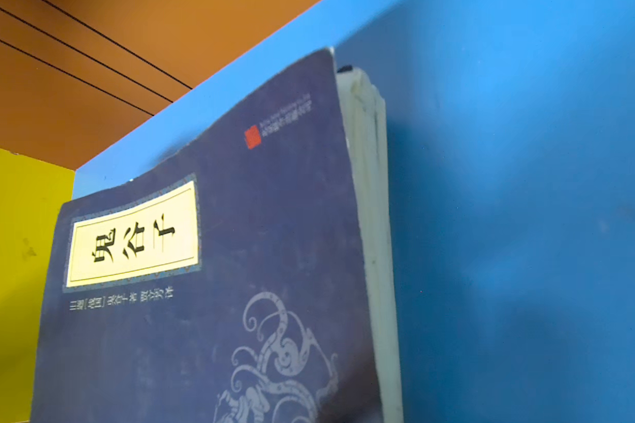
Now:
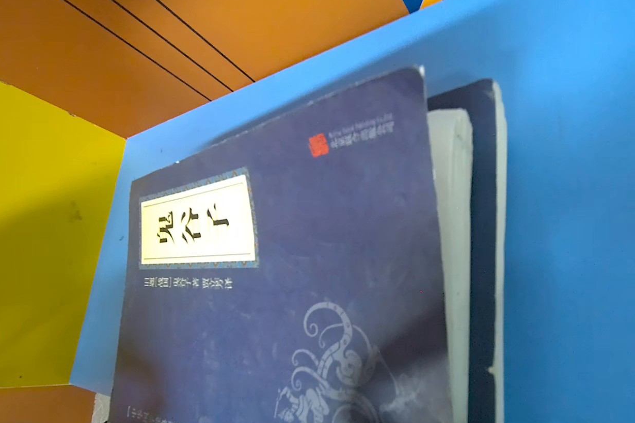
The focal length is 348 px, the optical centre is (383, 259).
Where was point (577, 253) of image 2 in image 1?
[458, 222]
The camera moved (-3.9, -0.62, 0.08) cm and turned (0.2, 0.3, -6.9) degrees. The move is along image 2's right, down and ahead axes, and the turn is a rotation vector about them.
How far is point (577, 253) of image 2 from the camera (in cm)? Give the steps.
Same point in image 1: (458, 222)
Lens distortion: small
Without the rotation = (458, 222) rotated by (-0.2, -0.3, 6.9) degrees = (460, 232)
Parallax in x = 460 - 577 = -117 px
Pixels from centre = 460 - 383 = 77 px
Depth = (focal length * move right - pixels from centre * move ahead) / parallax = (348 * (-3.9) - 77 * 0.08) / (-117) = (-1357.2 - 6.16) / (-117) = -1363.36 / (-117) = 11.7 cm
